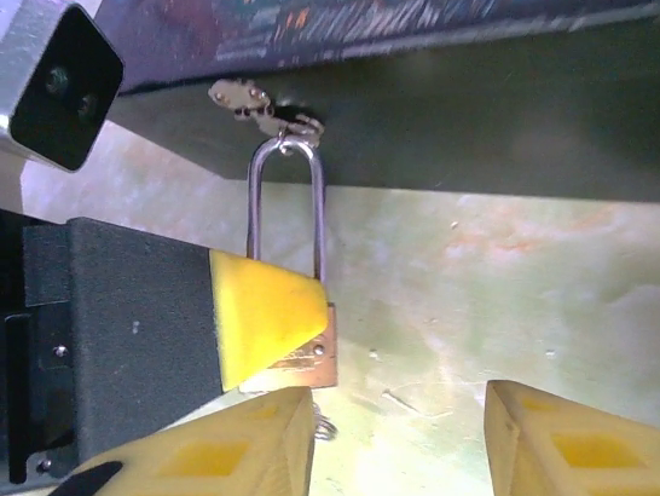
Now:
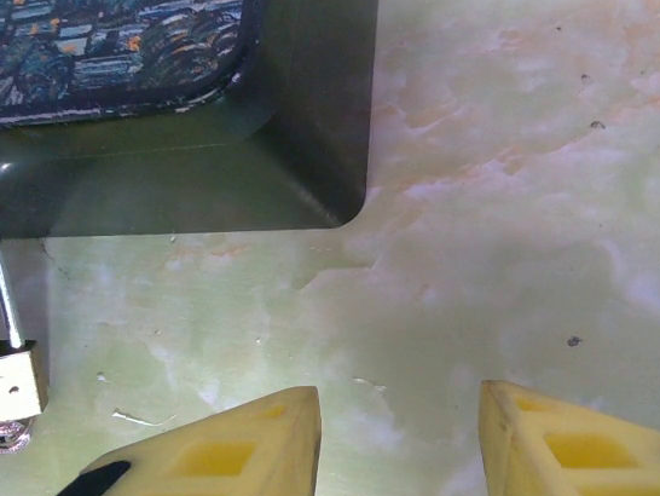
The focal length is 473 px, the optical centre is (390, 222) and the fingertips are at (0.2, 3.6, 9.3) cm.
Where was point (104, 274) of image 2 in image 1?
[381, 251]
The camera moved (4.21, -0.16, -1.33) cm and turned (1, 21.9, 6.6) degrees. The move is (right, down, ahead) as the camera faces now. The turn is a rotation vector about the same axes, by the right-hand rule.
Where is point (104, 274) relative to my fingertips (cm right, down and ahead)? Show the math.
Match in image 1: (381, 251)
Lens distortion: small
Corrected for the turn = (381, 251) rotated by (-1, -21.9, -6.6) degrees = (194, 274)
Shift in x = 194 − 104 = 90 px
Pixels from centre = 194 − 390 = -196 px
Depth = (focal length × move right − pixels from centre × move ahead) ÷ shift = (473 × 4.21 − (-196) × (-1.33)) ÷ 90 = (1991.33 − 260.68) ÷ 90 = 1730.65 ÷ 90 = 19.2 cm
Right of the camera = (x − centre x) × depth ÷ focal length = (104 − 390) × 19.2 ÷ 473 = -11.6 cm
Down from the camera = (y − centre y) × depth ÷ focal length = (274 − 222) × 19.2 ÷ 473 = 2.1 cm
Offset = (right, down, depth) − fingertips = (-11.6, 2.1, 19.2) − (0.2, 3.6, 9.3) = (-11.8, -1.5, 9.9) cm
If I closed now, would that point be between the fingertips? no
